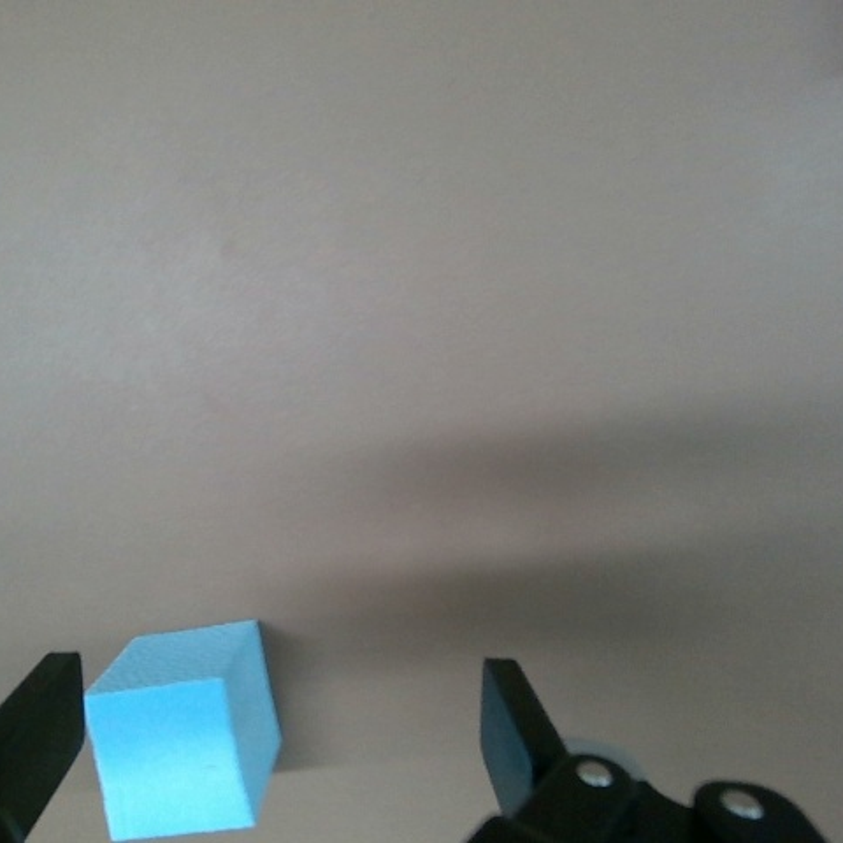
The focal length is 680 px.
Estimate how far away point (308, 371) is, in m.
0.298
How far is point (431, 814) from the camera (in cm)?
31.2
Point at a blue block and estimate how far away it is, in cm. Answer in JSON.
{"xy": [181, 720], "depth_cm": 25.9}
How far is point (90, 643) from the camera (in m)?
0.318
